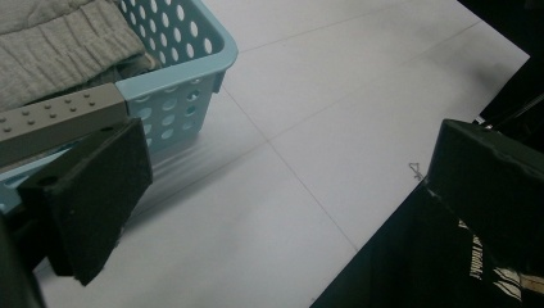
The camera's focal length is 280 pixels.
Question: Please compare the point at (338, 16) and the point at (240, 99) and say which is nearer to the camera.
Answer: Between the point at (338, 16) and the point at (240, 99), the lens is nearest to the point at (240, 99).

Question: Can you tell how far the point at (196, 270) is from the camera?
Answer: The depth of the point at (196, 270) is 16 centimeters.

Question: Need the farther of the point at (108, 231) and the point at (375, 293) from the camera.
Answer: Checking the point at (108, 231) against the point at (375, 293), the farther from the camera turns out to be the point at (375, 293).

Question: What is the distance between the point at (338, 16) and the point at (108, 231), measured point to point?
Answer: Between the point at (338, 16) and the point at (108, 231), the distance is 37 centimeters.

